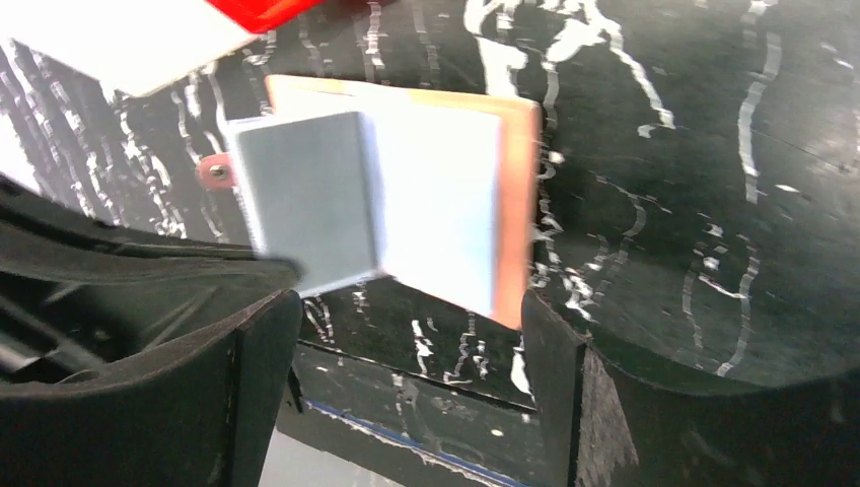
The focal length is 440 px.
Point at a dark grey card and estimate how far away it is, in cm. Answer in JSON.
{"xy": [299, 157], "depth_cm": 19.3}
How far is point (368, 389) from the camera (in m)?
0.330
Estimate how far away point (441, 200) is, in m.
0.200
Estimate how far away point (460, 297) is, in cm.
22.2
